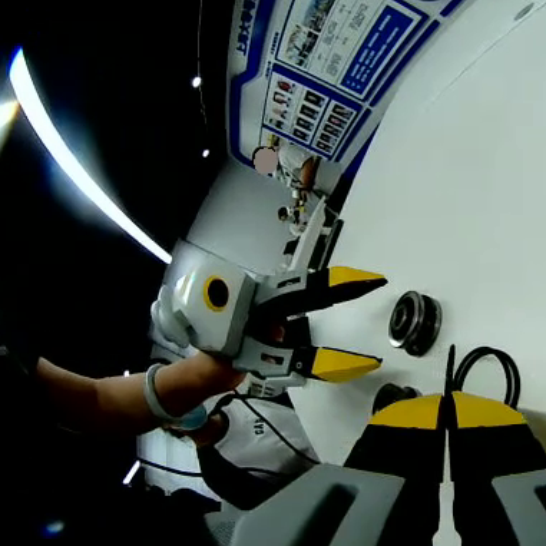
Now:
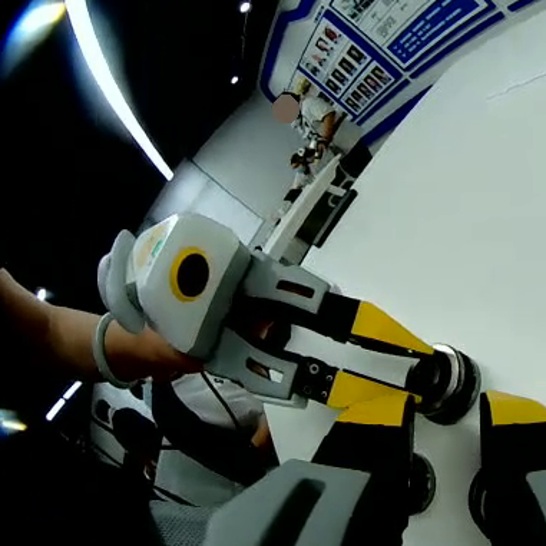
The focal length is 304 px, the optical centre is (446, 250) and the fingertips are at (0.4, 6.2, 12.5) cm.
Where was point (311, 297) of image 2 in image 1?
[300, 281]
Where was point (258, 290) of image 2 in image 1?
[265, 297]
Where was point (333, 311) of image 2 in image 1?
[314, 280]
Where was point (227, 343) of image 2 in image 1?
[247, 345]
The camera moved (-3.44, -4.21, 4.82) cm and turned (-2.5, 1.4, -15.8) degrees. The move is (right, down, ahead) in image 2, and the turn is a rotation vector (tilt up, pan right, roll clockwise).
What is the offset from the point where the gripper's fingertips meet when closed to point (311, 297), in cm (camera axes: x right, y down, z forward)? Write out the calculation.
Match in image 1: (300, 281)
Lens distortion: significant, but it mostly cancels in the depth
Corrected for the turn = (300, 281) rotated by (2.5, -1.4, 15.8) degrees = (290, 226)
Parallax in y = 226 - 297 = -71 px
Pixels from centre = 226 - 250 = -24 px
Depth = (focal length * move down - pixels from centre * move ahead) / parallax = (304 * (-4.21) - (-24) * 4.82) / (-71) = (-1279.84 - (-115.68)) / (-71) = -1164.16 / (-71) = 16.4 cm
Right of the camera: about -7.9 cm
Down from the camera: about 2.7 cm
From the fingertips = (right, down, depth) - fingertips = (-7.9, 2.7, 16.4) - (0.4, 6.2, 12.5) = (-8.3, -3.5, 3.9) cm
Between the fingers? no
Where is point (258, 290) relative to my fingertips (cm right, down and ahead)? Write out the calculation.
Match in image 1: (265, 297)
Lens distortion: too large to triangulate
Depth: about 15.5 cm
Right of the camera: about -11.2 cm
Down from the camera: about 2.3 cm
From the fingertips = (right, down, depth) - fingertips = (-11.2, 2.3, 15.5) - (0.4, 6.2, 12.5) = (-11.6, -3.9, 3.0) cm
Between the fingers? no
